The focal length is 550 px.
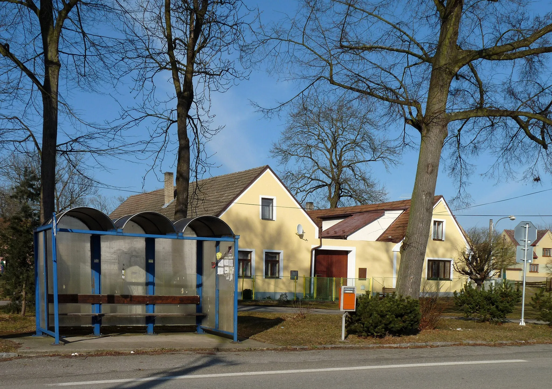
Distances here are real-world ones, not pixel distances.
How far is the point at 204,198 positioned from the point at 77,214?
16.5 ft

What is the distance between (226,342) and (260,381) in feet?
13.1

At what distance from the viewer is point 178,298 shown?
13016 millimetres

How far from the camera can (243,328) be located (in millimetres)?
14117

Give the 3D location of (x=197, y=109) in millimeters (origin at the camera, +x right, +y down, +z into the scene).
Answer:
(-2177, -2360, 15109)

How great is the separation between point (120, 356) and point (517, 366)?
6987mm

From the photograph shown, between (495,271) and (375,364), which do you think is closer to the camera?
(375,364)

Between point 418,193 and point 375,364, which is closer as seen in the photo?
point 375,364

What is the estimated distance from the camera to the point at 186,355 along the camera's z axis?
9820 mm

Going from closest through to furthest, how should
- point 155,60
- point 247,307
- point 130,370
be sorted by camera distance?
1. point 130,370
2. point 155,60
3. point 247,307

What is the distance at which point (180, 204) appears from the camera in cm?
1414

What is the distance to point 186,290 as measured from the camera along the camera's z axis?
45.4 feet

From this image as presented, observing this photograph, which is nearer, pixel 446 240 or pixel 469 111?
pixel 469 111

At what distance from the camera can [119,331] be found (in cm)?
1278

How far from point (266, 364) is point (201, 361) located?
112 cm

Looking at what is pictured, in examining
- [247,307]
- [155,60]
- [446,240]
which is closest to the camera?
[155,60]

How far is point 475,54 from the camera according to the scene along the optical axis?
47.6 feet

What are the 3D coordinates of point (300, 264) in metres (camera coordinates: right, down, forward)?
(1.49, 4.24, 33.00)

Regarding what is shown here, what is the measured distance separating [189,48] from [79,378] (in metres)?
9.17

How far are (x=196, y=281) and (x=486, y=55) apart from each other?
9717 millimetres

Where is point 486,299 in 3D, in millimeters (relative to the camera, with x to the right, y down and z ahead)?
(6457, 3214, 16719)

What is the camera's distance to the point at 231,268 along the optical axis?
12.1 meters

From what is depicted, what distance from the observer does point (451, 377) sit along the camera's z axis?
27.6 ft
